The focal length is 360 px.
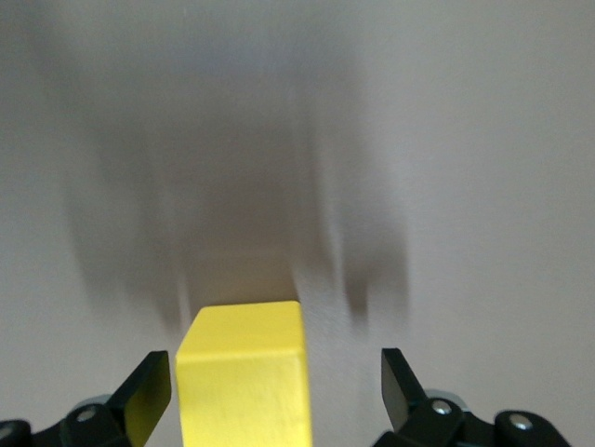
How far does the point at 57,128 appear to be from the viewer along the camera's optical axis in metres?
0.15

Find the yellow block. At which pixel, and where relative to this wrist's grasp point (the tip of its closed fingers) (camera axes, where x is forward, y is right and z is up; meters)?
[244,373], offset (-0.044, -0.008, 0.010)

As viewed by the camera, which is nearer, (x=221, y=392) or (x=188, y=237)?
(x=221, y=392)

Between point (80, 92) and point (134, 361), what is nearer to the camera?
point (80, 92)

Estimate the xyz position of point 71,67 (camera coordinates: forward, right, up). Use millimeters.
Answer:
(147, -95, 65)

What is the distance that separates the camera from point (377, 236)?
0.17 meters

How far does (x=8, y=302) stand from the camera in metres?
0.16

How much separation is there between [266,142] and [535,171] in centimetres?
12.5

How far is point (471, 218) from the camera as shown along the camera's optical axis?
0.552 ft

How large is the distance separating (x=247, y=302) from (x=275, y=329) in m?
0.04

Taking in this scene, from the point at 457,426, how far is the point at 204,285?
115 mm

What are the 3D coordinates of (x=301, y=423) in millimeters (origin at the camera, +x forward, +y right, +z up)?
(125, 1, -69)

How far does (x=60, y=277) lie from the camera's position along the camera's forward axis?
162 mm

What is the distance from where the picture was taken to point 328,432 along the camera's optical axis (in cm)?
18.4

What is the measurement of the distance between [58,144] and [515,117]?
0.661ft

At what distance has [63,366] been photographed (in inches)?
6.69

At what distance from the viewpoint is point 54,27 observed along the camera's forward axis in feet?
0.47

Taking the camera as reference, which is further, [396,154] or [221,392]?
[396,154]
